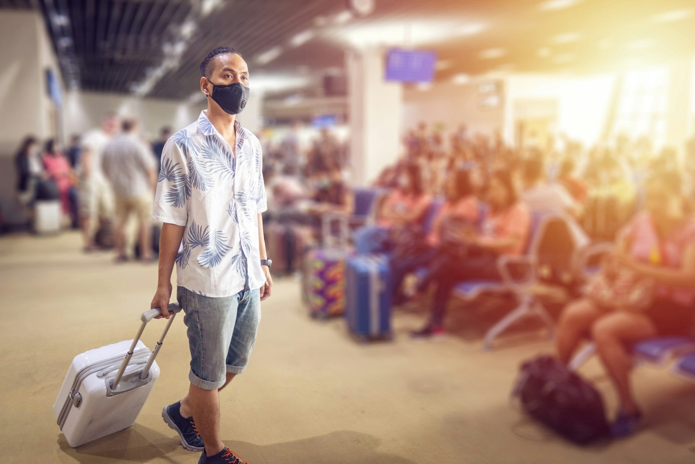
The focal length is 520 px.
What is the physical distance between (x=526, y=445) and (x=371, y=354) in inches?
54.3

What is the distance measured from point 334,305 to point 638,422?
2.43 m

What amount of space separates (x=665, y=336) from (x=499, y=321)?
1.83m

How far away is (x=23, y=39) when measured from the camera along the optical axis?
9155 millimetres

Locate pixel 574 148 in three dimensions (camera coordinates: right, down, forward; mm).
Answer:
(4848, -1778, 11278)

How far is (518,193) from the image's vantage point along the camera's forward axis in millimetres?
4347

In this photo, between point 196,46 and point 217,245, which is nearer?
point 217,245

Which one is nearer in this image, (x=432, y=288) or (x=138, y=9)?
(x=432, y=288)

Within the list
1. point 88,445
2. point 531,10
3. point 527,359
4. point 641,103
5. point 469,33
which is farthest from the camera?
point 641,103

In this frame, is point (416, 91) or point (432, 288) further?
point (416, 91)

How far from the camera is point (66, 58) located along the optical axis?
16272mm

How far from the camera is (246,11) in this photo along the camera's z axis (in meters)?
10.1

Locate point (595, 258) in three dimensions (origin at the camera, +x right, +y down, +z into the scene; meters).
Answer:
(2.27, 0.24, 4.84)

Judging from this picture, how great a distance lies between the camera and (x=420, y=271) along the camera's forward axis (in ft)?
15.4

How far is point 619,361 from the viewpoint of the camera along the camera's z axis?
9.56ft

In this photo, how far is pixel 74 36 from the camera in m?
13.2

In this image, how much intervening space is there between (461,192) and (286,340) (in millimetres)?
2075

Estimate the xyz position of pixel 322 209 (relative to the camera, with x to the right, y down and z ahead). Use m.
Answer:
(-0.32, -0.28, 6.57)

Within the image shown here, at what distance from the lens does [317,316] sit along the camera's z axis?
15.1 ft

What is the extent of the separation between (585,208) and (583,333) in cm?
284

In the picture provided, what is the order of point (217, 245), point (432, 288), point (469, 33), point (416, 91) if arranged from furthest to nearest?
point (416, 91)
point (469, 33)
point (432, 288)
point (217, 245)

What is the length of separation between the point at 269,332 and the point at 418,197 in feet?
7.06

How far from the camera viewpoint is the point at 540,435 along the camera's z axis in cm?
283
